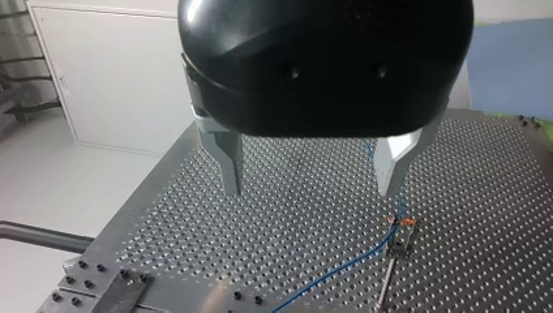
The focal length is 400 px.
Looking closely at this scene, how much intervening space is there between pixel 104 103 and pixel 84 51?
0.823 feet

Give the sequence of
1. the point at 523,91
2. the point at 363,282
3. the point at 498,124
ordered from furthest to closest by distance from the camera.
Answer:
the point at 523,91, the point at 498,124, the point at 363,282

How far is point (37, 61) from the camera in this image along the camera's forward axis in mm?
2089

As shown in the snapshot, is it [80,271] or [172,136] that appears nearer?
[80,271]

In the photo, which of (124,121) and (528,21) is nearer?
(528,21)

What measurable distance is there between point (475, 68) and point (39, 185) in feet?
6.03

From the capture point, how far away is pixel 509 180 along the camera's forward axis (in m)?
0.78

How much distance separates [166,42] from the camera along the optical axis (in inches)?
63.51

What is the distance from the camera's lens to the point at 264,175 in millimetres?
782

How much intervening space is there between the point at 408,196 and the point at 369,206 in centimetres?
8.3

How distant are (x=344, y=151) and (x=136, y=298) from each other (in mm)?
505

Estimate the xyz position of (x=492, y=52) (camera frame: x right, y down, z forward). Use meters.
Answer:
(0.642, -0.353, 1.209)

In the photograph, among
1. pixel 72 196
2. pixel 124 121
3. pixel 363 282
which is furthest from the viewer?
pixel 124 121

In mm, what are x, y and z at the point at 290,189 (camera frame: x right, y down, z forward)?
(17, 39, 749)

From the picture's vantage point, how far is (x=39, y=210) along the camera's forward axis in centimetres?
168.5

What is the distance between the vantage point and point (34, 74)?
2.14 metres

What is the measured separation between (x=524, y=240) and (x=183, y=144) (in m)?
0.67

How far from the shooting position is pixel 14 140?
2112mm

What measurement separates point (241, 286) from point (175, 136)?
4.720 ft

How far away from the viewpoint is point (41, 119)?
227.9cm

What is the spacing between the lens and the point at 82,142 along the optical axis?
206.7 centimetres

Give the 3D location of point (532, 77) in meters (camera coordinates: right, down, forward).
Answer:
(0.659, -0.239, 1.040)

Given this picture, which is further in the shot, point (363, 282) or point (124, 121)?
point (124, 121)
